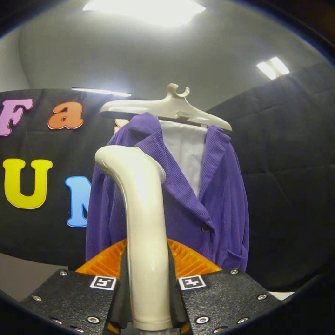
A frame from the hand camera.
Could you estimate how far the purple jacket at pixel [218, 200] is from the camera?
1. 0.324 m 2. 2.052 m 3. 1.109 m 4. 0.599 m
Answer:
1.
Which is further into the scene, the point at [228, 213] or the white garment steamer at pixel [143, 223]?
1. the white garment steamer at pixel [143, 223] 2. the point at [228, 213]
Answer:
2.
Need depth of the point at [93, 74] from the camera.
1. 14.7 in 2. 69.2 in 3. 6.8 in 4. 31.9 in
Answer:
2.
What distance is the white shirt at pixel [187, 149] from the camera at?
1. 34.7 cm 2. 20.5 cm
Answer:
1.
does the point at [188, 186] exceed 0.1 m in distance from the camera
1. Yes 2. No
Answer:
1.
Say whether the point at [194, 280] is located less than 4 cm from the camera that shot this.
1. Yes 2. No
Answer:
2.
